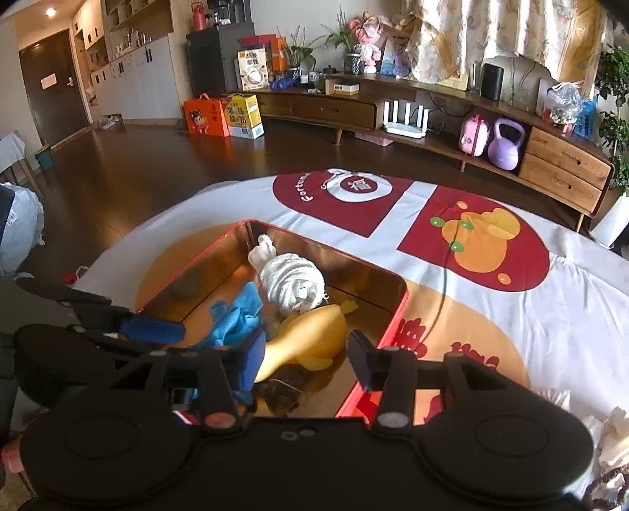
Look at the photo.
If you set the white gauzy cloth at (291,279) next to the purple kettlebell on a table, which would be smaller?
Answer: the white gauzy cloth
To bring the white router to the purple kettlebell, is the motion to the right or to the left in the image?
Answer: right
Relative to the white gauzy cloth at (291,279), tell me if the purple kettlebell is right or left in the image.
Answer: right
does moving the white gauzy cloth at (291,279) to the purple kettlebell mean bringing it closer to the camera or farther from the camera?
Answer: farther
On screen, is the white router positioned down or up compared with the white gauzy cloth at (291,279)?
Answer: up
